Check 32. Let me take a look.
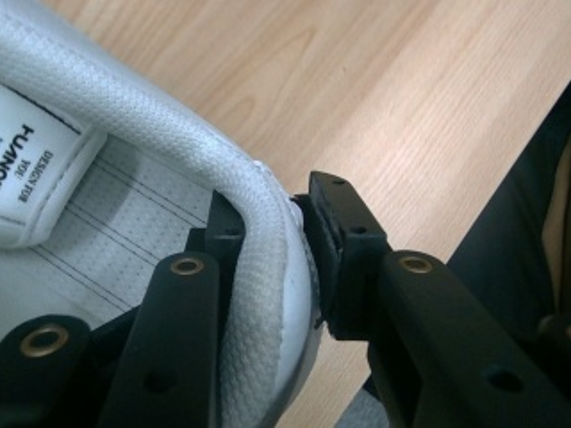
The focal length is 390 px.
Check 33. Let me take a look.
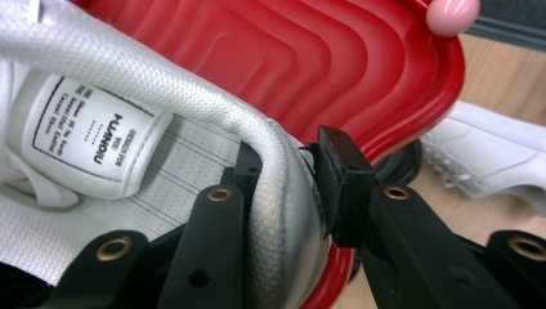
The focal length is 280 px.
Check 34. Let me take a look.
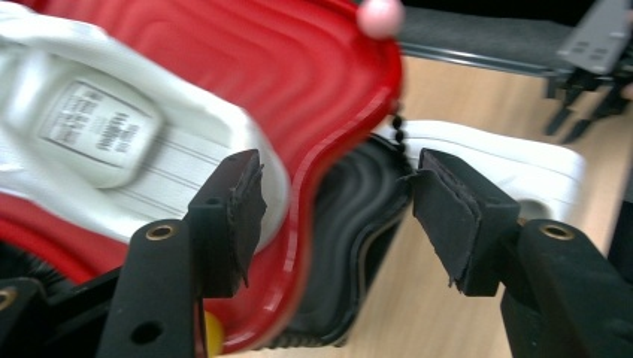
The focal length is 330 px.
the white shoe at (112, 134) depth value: 16.9 centimeters.
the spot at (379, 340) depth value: 45.3 centimeters.
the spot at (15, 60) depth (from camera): 16.0 centimeters.
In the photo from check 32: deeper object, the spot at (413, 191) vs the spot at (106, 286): The spot at (413, 191).
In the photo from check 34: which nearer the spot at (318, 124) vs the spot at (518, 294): The spot at (518, 294).
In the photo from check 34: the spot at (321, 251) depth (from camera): 41.7 centimeters.
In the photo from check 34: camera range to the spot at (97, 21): 24.8 centimeters.
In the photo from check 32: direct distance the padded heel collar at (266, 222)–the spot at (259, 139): 10.6 centimeters.
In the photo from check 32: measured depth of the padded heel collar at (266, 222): 8.9 centimeters.
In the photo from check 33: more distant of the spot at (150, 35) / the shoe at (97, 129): The spot at (150, 35).
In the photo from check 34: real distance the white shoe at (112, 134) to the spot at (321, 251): 29.6 centimeters.
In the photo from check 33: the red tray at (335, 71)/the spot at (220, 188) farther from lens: The red tray at (335, 71).
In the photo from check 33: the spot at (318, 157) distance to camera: 10.6 centimeters.
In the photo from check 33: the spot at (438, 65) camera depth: 20.7 centimeters.
